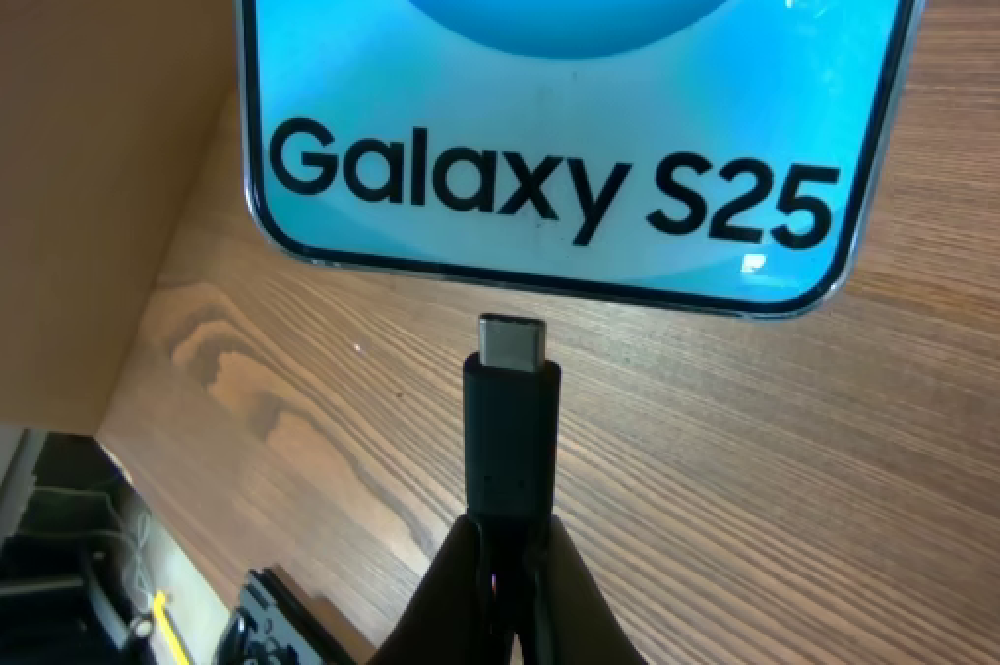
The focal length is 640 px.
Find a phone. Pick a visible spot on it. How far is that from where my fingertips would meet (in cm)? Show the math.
Where the fingertips would meet: pixel (508, 543), depth ≈ 9.5 cm
Phone: pixel (562, 124), depth ≈ 6.7 cm
Ahead = object depth - fingertip depth = 6.7 - 9.5 = -2.8 cm
Right of the fingertips ≈ 0.6 cm
Down from the fingertips ≈ -5.4 cm
Straight-line distance = √(ahead² + right² + down²) = √((-2.8)² + 0.6² + (-5.4)²) = 6.1 cm
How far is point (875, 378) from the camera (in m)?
0.307
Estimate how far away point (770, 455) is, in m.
0.326
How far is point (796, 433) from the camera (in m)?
0.321
